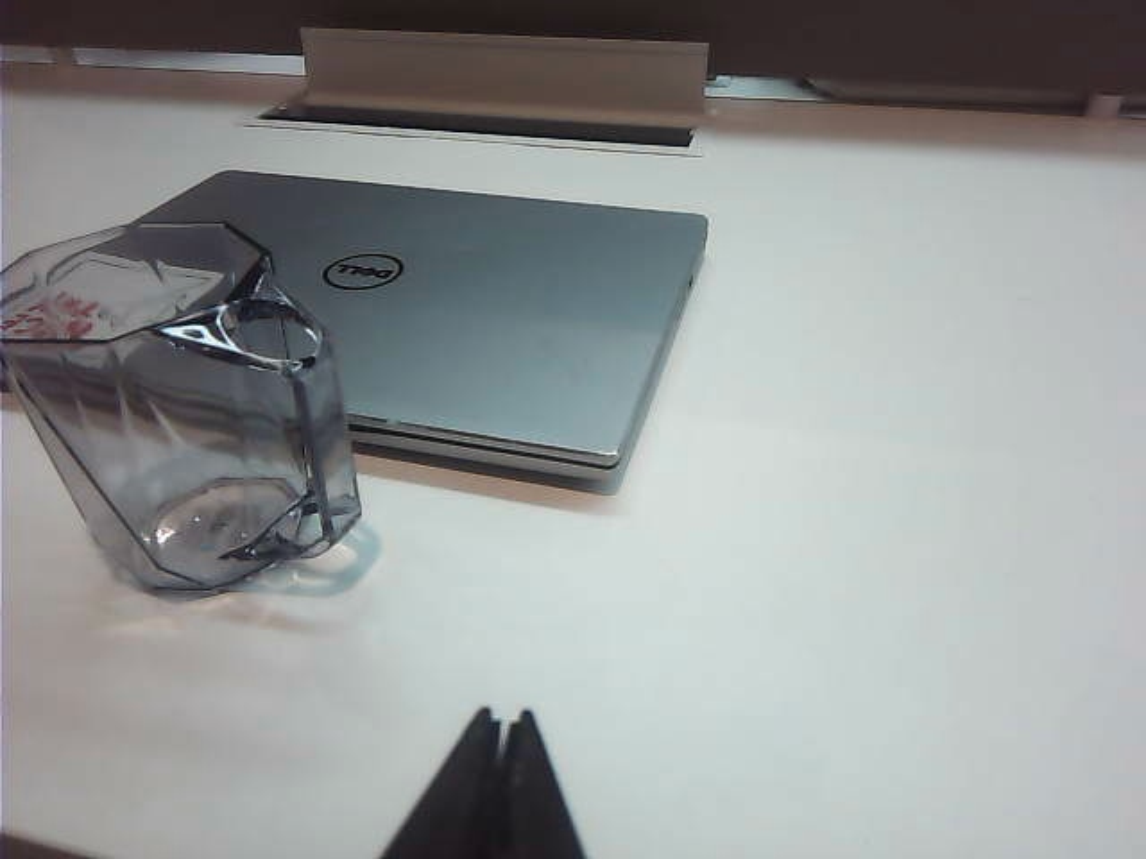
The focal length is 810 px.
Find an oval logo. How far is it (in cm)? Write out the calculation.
Pixel: (362, 272)
Edge pixels: (323, 278), (402, 265)
Span in pixels = √((402 - 323)² + (278 - 265)²) = 80 px
Physical span ≈ 4.0 cm
Depth = focal length · physical span / span in pixels = 810 · 4.0 / 80 = 40.5 cm
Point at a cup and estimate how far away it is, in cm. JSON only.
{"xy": [171, 421], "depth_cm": 22.7}
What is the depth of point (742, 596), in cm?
26.8
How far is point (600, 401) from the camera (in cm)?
32.4
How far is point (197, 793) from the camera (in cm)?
21.6
